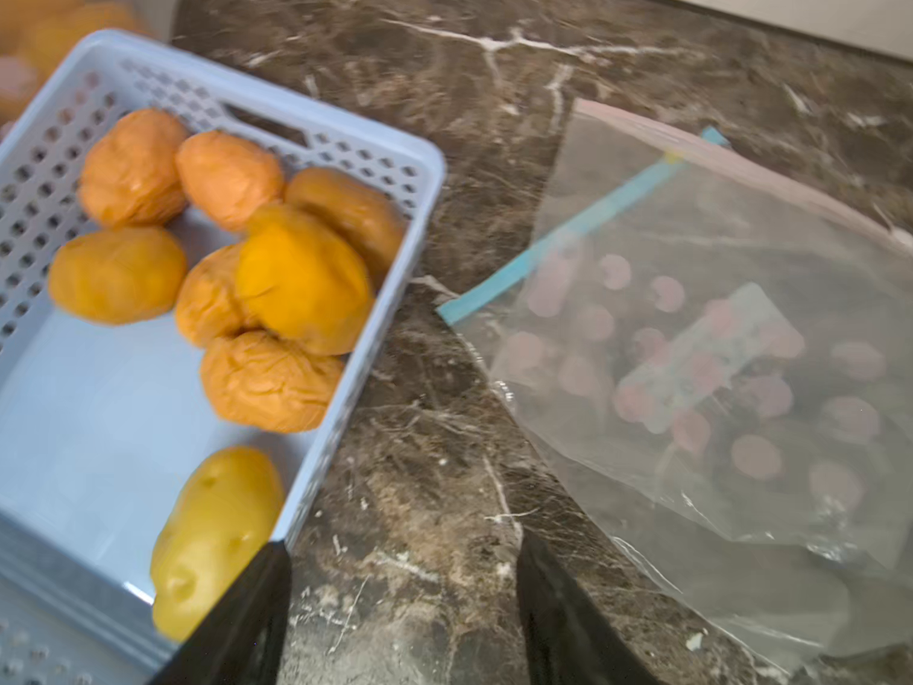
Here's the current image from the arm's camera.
Prompt: Please report the left/right offset of the basket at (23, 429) from the gripper.
Response: 26.1cm left

Prompt: What's the approach distance from the fingertips to the basket?
Response: 15.5cm

Prompt: how far r the fingers from the smoother yellow potato at (216, 532)
Response: 15.6cm

